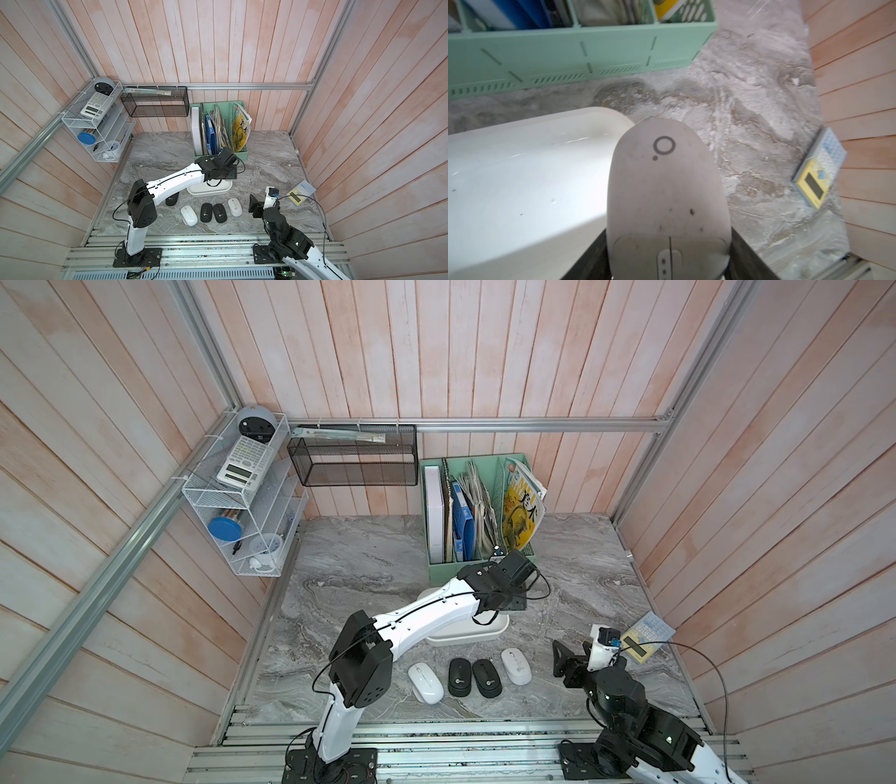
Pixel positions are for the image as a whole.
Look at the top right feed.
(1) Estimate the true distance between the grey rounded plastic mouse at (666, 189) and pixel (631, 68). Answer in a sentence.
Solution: In the real scene, the grey rounded plastic mouse at (666, 189) and pixel (631, 68) are separated by 19.9 cm, point to point.
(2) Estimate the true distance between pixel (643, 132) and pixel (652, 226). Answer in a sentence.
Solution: In the real scene, pixel (643, 132) and pixel (652, 226) are separated by 4.4 cm, point to point.
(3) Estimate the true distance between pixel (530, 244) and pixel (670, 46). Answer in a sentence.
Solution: In the real scene, pixel (530, 244) and pixel (670, 46) are separated by 28.8 cm, point to point.
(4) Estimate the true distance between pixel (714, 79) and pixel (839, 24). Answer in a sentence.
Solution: In the real scene, pixel (714, 79) and pixel (839, 24) are separated by 35.7 cm, point to point.
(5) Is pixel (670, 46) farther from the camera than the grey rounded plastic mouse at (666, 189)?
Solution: yes
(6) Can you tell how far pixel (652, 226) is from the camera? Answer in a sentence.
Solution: Seen from the camera, pixel (652, 226) lies at a depth of 6.7 cm.
